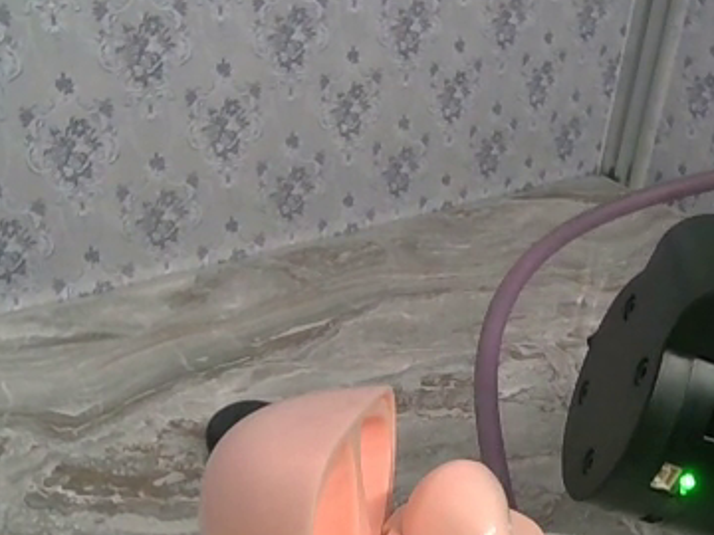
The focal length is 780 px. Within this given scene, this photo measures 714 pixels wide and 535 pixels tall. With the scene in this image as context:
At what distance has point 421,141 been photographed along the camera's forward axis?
73.7 cm

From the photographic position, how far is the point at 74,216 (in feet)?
1.884

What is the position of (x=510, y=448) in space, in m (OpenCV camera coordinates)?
(0.092, 0.108, 0.453)

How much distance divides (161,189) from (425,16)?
269mm

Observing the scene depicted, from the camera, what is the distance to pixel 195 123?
600 millimetres

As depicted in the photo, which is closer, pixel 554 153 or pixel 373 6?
pixel 373 6

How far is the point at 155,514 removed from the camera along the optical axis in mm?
396

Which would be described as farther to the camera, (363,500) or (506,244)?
(506,244)

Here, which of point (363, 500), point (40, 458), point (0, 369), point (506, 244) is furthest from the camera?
point (506, 244)

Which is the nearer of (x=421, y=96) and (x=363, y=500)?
(x=363, y=500)

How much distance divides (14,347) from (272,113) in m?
0.261

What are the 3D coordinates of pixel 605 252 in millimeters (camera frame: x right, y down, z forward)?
(227, -14, 701)

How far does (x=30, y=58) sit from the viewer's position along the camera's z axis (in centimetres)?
51.9

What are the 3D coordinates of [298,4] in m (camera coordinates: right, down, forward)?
(-0.043, -0.197, 0.610)

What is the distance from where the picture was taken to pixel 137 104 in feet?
1.872

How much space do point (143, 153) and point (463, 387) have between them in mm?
287

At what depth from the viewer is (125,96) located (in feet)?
1.845

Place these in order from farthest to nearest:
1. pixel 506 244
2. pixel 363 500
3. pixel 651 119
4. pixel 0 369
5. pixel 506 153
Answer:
pixel 651 119 > pixel 506 153 > pixel 506 244 > pixel 0 369 > pixel 363 500

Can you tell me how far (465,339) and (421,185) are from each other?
0.239 meters

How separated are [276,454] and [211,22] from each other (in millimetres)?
547

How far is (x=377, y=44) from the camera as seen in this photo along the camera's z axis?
0.666 meters

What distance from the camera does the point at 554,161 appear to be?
86.4 centimetres

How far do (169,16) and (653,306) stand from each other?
1.552 feet
